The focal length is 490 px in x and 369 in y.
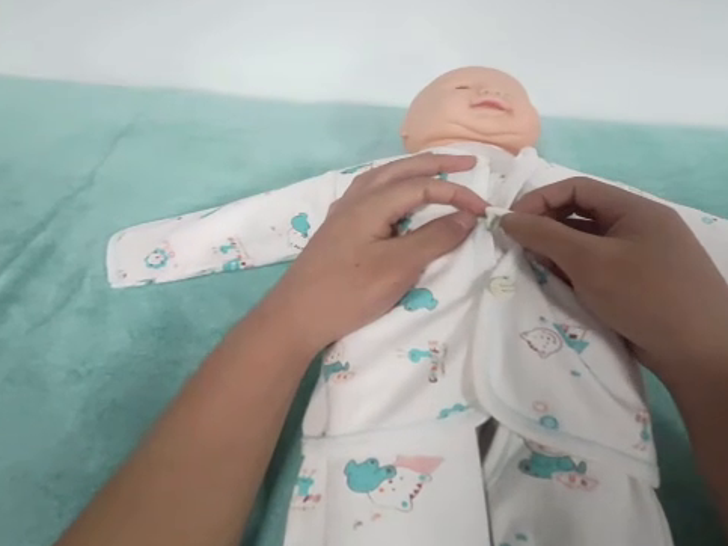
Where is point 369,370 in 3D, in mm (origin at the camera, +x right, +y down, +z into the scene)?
(3, 58, 248)

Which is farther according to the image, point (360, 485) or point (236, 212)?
point (236, 212)

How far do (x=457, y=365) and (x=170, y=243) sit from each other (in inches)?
8.57

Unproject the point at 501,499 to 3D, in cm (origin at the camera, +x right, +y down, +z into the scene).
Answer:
(5.6, 11.9, 22.8)

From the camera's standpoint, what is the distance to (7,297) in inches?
13.55

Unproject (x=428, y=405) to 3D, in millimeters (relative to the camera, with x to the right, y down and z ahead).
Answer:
(28, 73, 230)

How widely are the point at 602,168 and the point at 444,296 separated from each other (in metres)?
0.276

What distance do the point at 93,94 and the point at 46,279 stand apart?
0.308 meters

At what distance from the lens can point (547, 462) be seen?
0.221m

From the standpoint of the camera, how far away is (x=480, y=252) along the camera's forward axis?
0.811 ft

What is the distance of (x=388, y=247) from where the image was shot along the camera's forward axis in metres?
0.231

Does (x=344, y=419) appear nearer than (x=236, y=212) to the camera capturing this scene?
Yes

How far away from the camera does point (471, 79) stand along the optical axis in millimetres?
327

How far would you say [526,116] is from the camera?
0.316 metres

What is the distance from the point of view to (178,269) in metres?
0.345

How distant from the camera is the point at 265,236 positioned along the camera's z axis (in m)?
0.343

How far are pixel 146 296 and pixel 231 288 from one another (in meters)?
0.055

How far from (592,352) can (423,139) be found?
21.2cm

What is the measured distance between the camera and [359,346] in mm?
256

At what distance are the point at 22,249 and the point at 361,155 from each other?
0.279 m
